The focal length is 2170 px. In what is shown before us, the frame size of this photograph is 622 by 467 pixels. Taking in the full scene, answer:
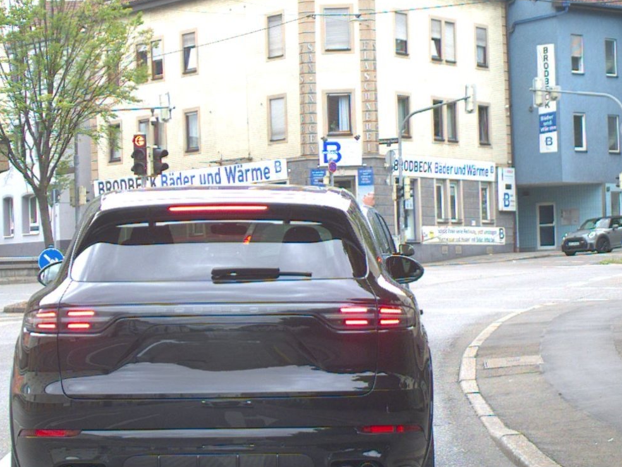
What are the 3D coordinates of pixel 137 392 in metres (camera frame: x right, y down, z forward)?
(-0.74, 0.67, 9.23)

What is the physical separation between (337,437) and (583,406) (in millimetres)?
7671

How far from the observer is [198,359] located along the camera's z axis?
30.2 feet

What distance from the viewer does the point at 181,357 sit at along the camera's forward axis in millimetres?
9249

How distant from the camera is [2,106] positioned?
7133cm

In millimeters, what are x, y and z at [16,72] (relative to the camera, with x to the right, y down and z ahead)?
(-9782, -5312, 71670)

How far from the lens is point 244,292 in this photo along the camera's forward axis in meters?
9.32

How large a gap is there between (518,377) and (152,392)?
34.6 feet

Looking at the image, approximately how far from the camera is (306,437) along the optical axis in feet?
30.1

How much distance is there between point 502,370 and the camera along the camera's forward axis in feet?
65.2

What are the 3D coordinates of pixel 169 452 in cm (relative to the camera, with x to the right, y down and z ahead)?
(-60, 92, 916)

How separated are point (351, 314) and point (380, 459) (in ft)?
2.05

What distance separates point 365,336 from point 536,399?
8.53 meters

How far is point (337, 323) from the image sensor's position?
928cm

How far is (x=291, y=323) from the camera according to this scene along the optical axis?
364 inches

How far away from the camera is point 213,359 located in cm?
920

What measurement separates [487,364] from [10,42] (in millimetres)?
47404

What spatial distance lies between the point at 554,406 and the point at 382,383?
767 centimetres
